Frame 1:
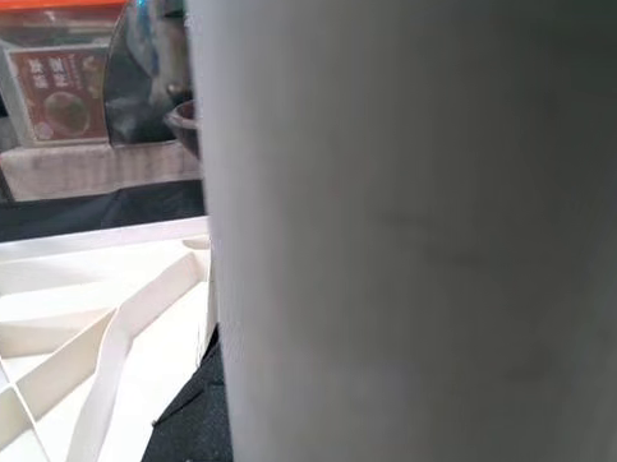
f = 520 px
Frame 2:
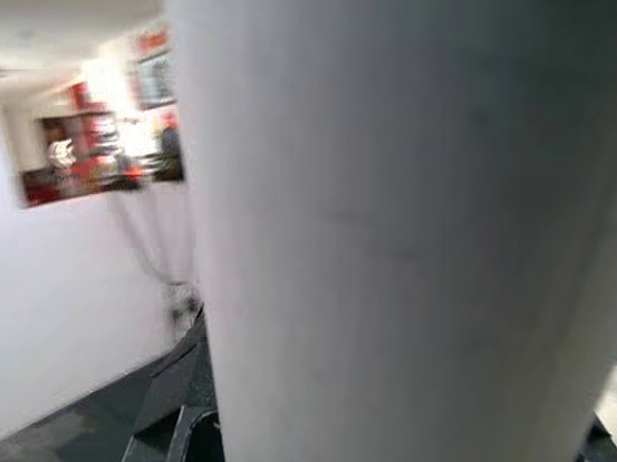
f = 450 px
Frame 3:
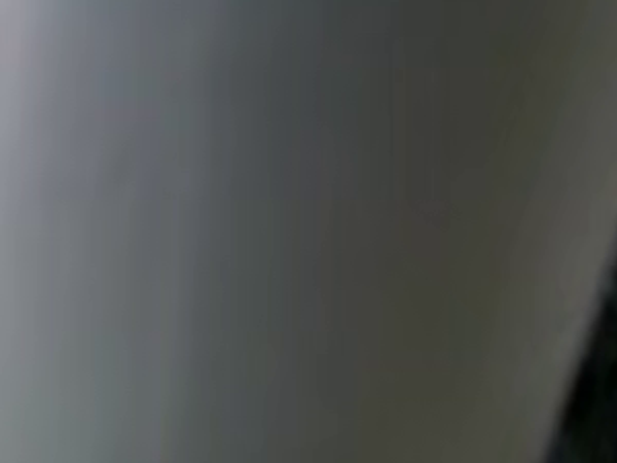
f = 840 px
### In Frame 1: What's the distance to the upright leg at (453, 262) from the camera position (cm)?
4.5 cm

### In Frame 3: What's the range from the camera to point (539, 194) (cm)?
5.8 cm

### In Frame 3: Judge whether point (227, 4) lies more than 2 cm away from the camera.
Yes

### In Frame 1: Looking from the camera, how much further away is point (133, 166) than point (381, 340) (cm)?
103.7 cm

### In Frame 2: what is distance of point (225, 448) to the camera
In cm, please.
6.4 cm

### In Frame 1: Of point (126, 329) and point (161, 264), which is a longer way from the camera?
Point (161, 264)

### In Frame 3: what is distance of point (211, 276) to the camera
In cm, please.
5.5 cm

